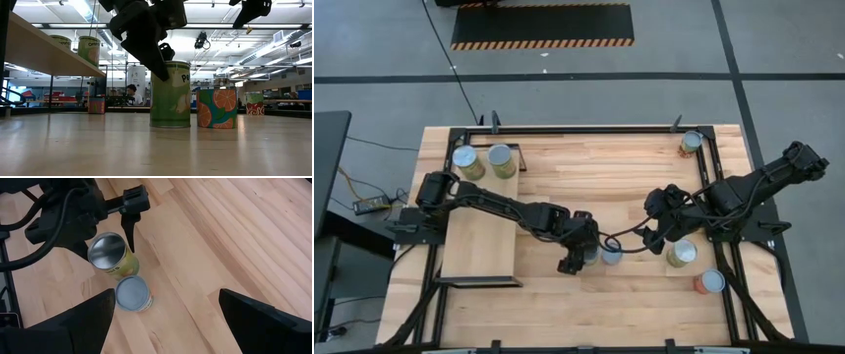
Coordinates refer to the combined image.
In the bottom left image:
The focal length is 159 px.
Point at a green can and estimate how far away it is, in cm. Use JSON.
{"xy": [111, 253], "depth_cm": 26.6}
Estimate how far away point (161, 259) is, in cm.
35.1
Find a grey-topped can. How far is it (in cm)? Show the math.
Location: (132, 294)
Edges: (126, 277), (139, 311)
Apparent size = sqrt((139 - 126)^2 + (311 - 277)^2) = 36 px
True size ≈ 6.5 cm
Distance from the camera = focal length * true size / apparent size = 159 * 6.5 / 36 = 28.7 cm
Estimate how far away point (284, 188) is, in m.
0.362
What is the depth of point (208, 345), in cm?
28.6
